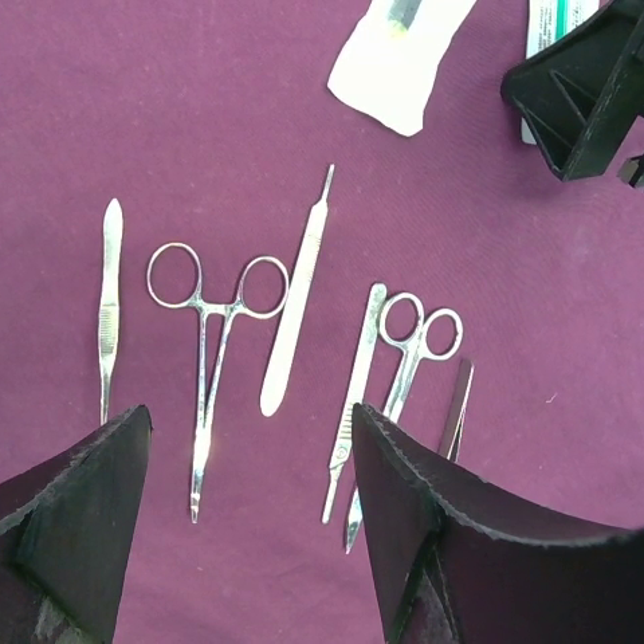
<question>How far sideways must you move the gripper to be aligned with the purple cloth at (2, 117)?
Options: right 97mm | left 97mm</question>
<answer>left 97mm</answer>
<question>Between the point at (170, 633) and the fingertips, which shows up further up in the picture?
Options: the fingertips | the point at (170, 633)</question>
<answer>the fingertips</answer>
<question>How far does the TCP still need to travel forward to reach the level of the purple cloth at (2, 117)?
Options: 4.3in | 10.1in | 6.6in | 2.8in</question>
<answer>4.3in</answer>
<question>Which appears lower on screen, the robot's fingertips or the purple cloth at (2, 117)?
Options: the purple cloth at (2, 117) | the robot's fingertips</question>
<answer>the robot's fingertips</answer>
